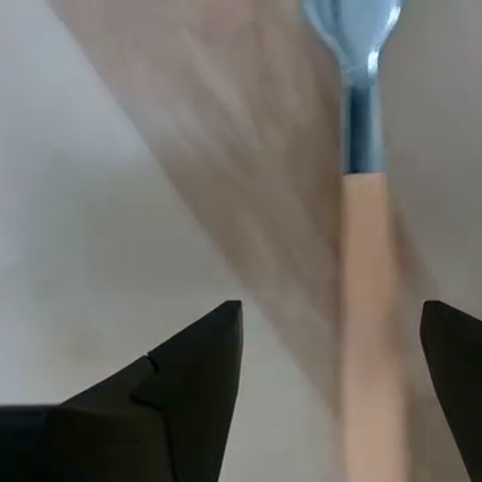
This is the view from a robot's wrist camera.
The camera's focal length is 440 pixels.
**For this image, determine the depth of the orange-handled fork at (367,308).
[a] 2.3 inches
[b] 8.5 inches
[c] 4.4 inches**
c

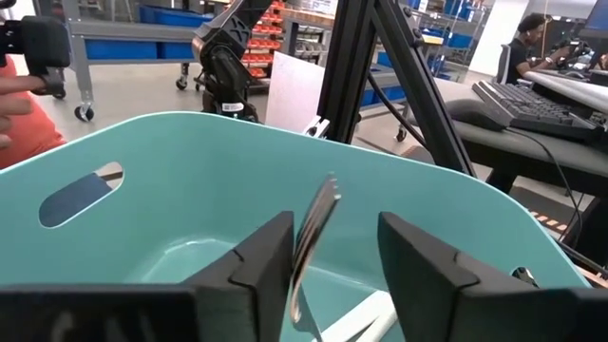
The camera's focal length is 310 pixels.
**For this image, determine the depth of the light teal bin at (171,190).
[a] 19.4 inches
[b] 39.2 inches
[c] 9.6 inches**
c

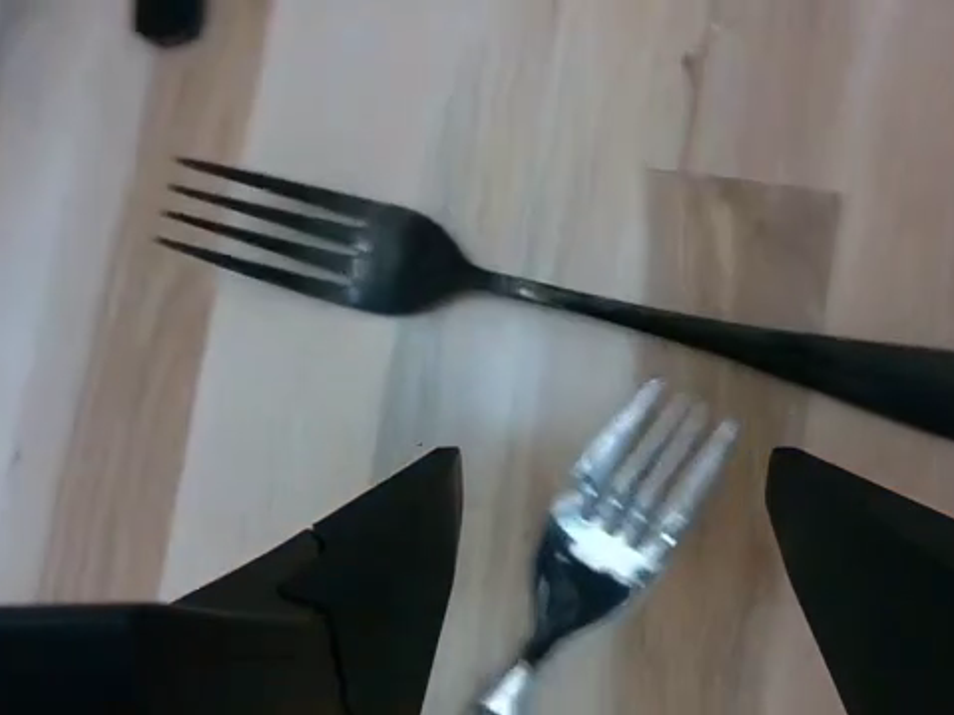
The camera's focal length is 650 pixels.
**For this image, determine the depth of the black fork at (712,335).
[a] 1.6 inches
[b] 5.1 inches
[c] 2.9 inches
[d] 9.0 inches**
b

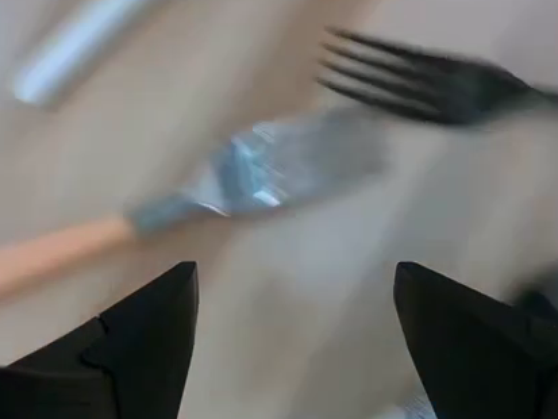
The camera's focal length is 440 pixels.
**For this image, determine the depth of the orange-handled fork at (145,215).
[a] 33.2 inches
[b] 10.8 inches
[c] 18.9 inches
[d] 6.2 inches**
d

